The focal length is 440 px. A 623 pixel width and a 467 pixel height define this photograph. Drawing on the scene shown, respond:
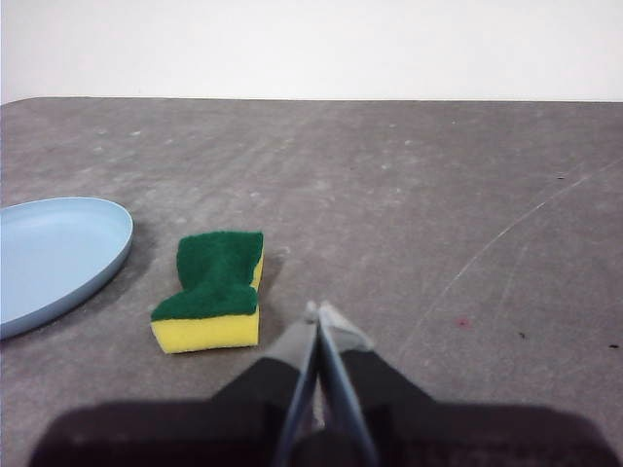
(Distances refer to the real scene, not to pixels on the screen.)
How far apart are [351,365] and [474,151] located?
515 millimetres

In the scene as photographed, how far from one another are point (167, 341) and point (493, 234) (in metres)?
0.282

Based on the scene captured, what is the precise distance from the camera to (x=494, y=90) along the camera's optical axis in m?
0.722

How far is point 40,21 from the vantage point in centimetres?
85.7

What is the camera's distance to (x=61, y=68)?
903 mm

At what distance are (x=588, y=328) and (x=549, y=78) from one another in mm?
536

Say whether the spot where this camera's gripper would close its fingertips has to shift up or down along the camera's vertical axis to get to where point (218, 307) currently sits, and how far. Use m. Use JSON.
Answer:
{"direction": "down", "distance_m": 0.022}

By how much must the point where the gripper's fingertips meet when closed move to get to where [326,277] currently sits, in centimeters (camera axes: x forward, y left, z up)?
(22.1, -0.6, -1.1)

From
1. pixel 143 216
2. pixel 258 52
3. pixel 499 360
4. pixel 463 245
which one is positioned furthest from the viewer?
pixel 258 52

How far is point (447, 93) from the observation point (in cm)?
74.3

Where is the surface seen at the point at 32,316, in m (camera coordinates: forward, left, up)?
(0.302, 0.196, -0.058)

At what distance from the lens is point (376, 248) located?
1.264ft

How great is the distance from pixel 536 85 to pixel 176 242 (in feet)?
2.003

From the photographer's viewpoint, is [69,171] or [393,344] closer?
[393,344]

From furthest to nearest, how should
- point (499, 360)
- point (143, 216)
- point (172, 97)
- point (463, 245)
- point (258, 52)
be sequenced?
point (172, 97)
point (258, 52)
point (143, 216)
point (463, 245)
point (499, 360)

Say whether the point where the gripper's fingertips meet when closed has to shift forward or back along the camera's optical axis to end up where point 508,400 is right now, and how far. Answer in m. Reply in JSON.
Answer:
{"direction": "forward", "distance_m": 0.117}

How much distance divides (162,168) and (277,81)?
0.334 m

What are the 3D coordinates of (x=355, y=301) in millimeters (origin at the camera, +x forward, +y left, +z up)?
(329, -27, -52)

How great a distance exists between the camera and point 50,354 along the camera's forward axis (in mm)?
302

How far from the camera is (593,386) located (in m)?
0.254

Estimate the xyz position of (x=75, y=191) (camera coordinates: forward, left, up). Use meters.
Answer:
(0.527, 0.291, 0.049)

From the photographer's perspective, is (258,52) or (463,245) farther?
(258,52)

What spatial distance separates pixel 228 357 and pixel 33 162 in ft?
1.645

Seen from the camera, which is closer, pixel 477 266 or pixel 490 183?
pixel 477 266

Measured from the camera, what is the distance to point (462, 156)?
1.778ft

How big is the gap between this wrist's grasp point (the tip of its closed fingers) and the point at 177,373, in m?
0.185

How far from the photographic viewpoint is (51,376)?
0.938ft
